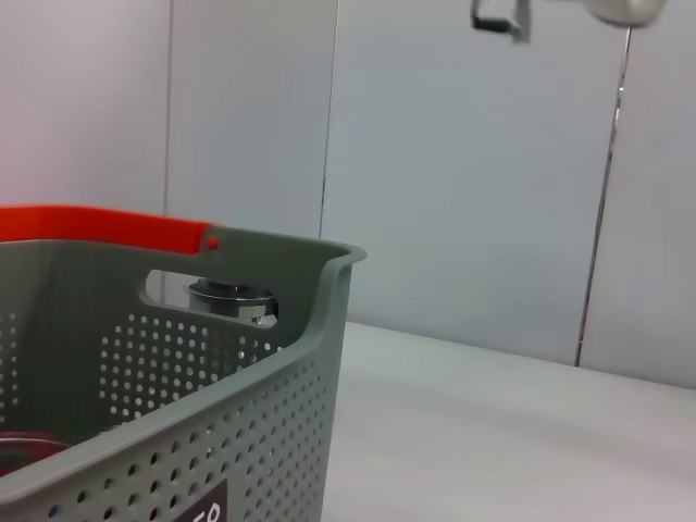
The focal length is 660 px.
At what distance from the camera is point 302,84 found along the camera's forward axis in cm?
87.4

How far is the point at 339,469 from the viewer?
1.751 feet

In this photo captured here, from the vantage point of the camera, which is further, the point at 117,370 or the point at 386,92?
the point at 386,92

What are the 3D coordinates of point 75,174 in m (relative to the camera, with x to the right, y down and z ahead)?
(-0.214, -0.074, 0.538)

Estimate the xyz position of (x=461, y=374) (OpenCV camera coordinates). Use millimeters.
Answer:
(143, 130, 792)

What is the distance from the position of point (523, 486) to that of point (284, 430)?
0.964 ft

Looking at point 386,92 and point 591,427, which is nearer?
point 591,427

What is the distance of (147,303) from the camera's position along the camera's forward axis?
1.546ft

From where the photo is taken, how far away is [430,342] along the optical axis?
3.014 feet

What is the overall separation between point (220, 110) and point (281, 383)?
0.473m

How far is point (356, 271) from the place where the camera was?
38.68 inches

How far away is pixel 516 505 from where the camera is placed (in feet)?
1.655

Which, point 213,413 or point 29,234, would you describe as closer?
point 213,413

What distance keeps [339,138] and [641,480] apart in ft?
1.975

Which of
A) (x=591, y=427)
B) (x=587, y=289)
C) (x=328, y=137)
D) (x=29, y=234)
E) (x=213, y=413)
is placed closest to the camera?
(x=213, y=413)

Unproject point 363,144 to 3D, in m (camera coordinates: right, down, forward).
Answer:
(0.032, -0.175, 0.952)

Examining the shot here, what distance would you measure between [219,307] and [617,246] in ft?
1.662

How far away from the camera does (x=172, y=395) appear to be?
0.469 meters

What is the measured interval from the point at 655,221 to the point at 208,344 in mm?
589

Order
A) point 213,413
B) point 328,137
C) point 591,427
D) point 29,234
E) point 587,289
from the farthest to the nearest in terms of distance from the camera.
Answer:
point 328,137 → point 587,289 → point 591,427 → point 29,234 → point 213,413

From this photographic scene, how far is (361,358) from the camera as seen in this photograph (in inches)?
32.22

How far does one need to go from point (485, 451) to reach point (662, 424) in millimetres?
227

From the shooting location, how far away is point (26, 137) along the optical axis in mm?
491
